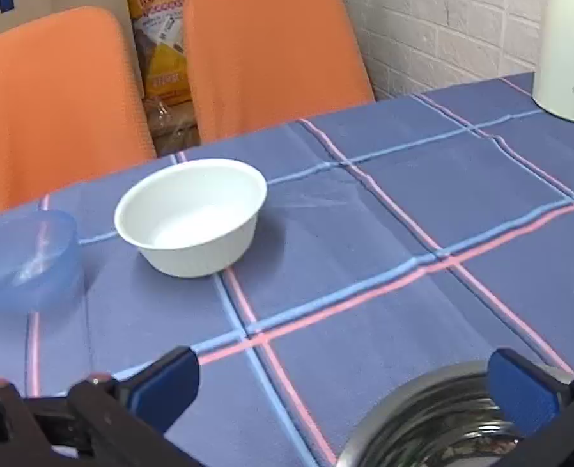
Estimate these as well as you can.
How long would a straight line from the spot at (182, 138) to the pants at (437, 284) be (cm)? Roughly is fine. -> Pants not visible.
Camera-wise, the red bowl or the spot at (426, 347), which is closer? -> Not in frame.
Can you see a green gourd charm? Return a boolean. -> False
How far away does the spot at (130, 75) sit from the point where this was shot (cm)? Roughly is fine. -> 81
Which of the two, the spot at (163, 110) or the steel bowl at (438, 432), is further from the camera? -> spot at (163, 110)
